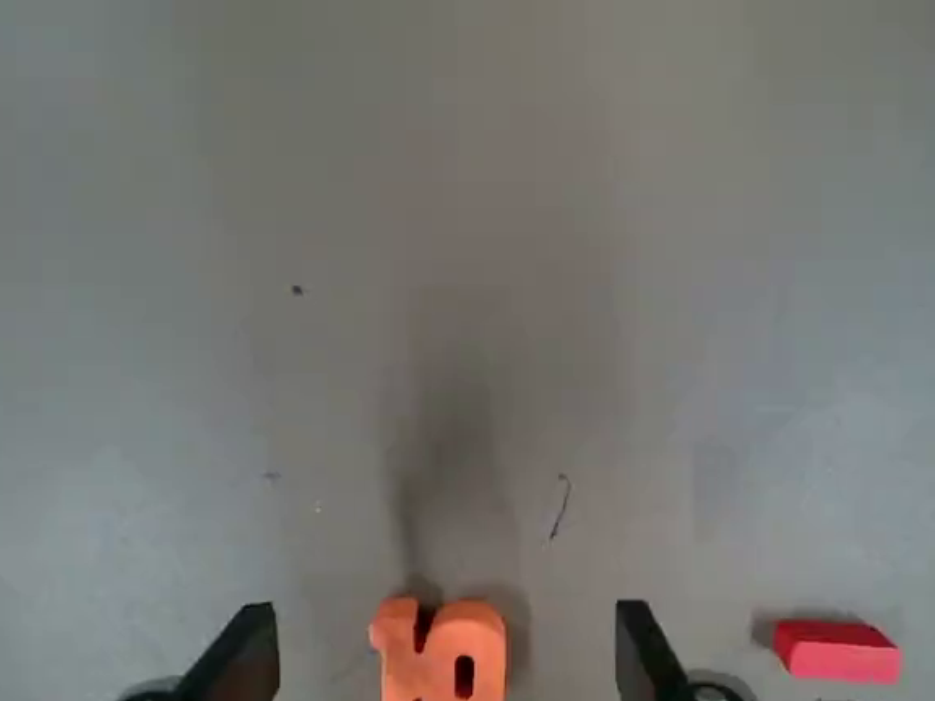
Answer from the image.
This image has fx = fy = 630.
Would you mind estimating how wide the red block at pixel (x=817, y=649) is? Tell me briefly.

My estimate is 16 millimetres.

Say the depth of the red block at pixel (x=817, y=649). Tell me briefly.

About 181 millimetres from the camera.

